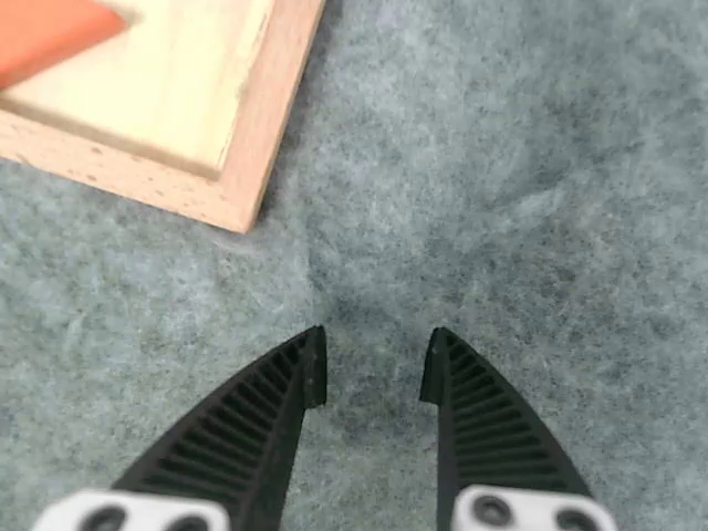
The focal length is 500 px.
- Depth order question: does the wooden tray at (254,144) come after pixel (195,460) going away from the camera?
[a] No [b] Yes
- b
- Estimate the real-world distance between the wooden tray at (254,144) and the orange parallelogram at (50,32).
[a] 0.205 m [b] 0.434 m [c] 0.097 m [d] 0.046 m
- d
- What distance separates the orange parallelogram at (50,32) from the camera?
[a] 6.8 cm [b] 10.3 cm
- b
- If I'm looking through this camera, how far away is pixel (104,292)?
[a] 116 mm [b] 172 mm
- a
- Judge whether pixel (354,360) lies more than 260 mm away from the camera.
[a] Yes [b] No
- b
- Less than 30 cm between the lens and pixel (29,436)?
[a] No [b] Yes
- b
